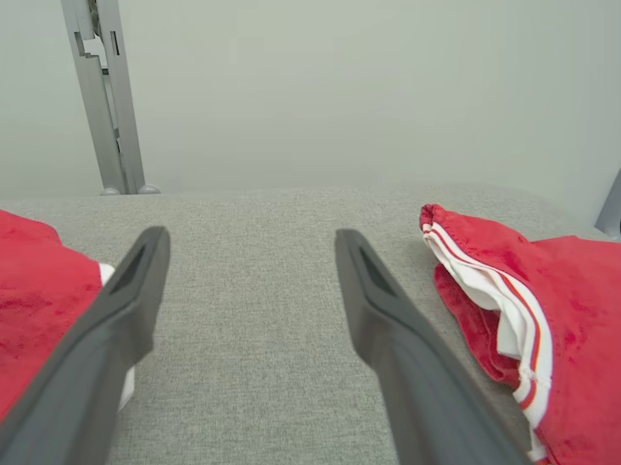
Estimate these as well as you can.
The distance from the camera to the spot at <23, 433> comes out to 2.1 in.
Looking at the spot at <420, 49> and the spot at <198, 403>, the camera sits closer to the spot at <198, 403>.
Of the spot at <250, 450> and the spot at <383, 362>, the more remote from the camera is the spot at <250, 450>.
A string stretched from the spot at <80, 141> to the spot at <212, 306> would measure 20.7 in.
The segment joining the spot at <420, 49> and the spot at <198, 403> has a length of 25.6 in.
Depth comparison of the spot at <212, 306> and the spot at <80, 141>: the farther is the spot at <80, 141>.
The actual distance between the spot at <250, 450> and the spot at <23, 433> is close to 6.7 in.
